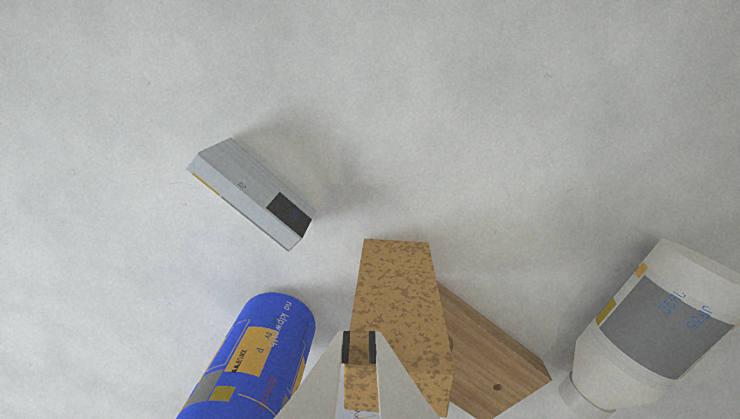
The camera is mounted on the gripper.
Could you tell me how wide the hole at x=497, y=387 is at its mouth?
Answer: 0.006 m
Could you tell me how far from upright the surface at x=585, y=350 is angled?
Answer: 1 degree
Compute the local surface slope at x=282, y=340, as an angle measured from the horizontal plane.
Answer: 90 degrees
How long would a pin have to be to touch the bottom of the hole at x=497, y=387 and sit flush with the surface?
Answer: 0.003 m
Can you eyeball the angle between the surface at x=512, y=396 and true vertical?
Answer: 90 degrees
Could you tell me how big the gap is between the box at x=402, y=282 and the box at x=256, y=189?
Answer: 0.034 m
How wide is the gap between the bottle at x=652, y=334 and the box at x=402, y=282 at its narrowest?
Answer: 0.105 m
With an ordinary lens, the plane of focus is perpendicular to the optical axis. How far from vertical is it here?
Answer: 66 degrees
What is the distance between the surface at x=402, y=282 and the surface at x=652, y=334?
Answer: 0.137 m
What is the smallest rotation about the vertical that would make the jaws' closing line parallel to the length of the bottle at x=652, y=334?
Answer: 71 degrees
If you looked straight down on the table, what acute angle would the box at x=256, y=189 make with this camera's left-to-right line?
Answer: 44 degrees
